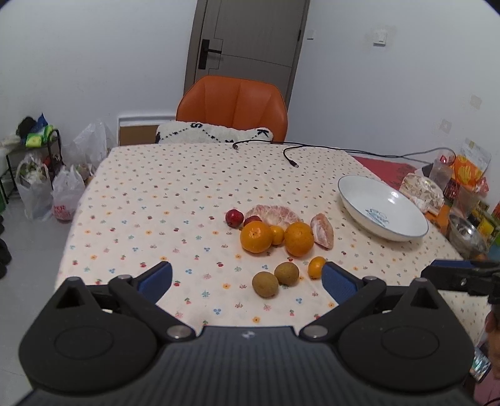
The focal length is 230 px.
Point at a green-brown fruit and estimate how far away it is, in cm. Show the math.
Position in the image: (264, 282)
Opposite edges: (254, 289), (276, 278)
Span in the image = √((276 − 254)² + (289 − 278)²) = 25 px
Real span ≈ 2.5 cm
Depth = focal length × real span / span in the image = 230 × 2.5 / 25 = 23.0 cm
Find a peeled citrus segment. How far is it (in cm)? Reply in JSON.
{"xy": [322, 227], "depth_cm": 31.6}
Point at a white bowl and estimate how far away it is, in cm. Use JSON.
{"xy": [377, 206], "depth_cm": 43.4}
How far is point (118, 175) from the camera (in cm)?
38.0
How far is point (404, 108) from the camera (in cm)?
87.3
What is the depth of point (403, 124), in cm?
89.8
